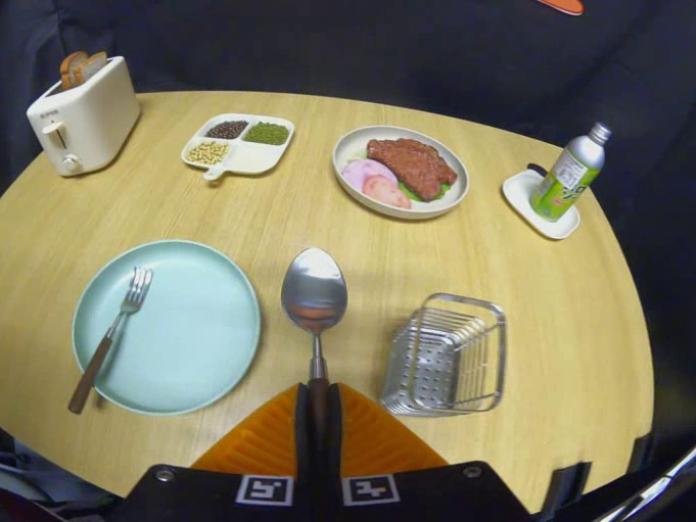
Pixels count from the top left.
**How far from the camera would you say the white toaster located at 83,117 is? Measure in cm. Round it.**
33 centimetres

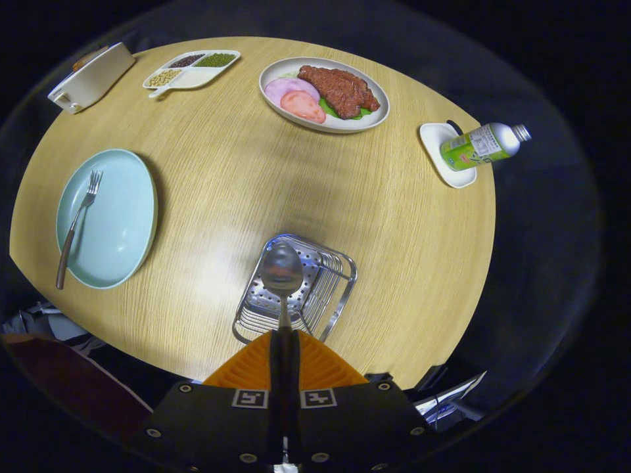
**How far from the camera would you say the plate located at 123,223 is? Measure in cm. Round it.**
20 centimetres

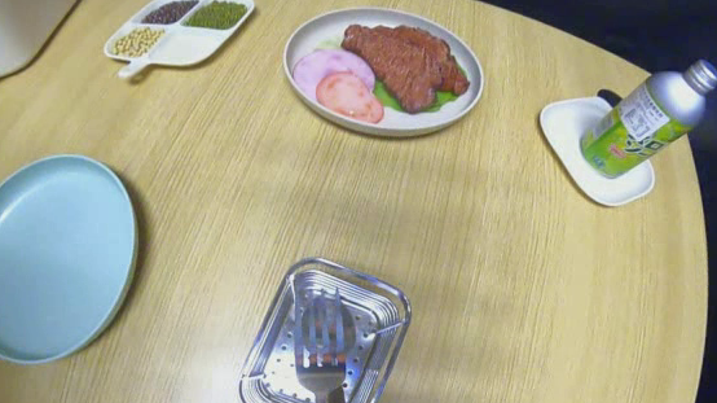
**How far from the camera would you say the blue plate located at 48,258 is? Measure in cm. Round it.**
31 centimetres

